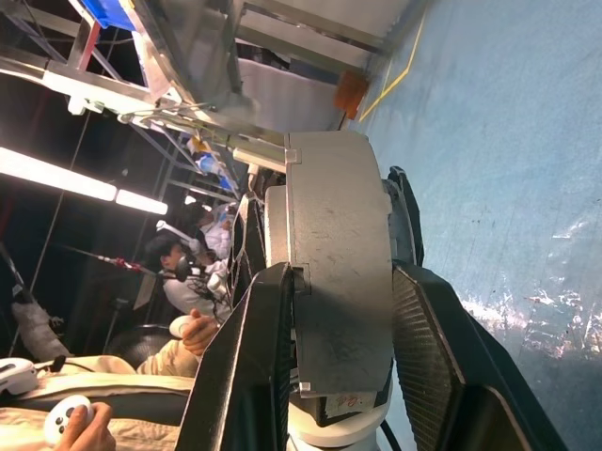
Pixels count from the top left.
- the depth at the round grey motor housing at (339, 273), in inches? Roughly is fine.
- 4 in.
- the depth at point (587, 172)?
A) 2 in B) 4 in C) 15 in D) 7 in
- D
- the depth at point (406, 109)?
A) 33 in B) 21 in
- B
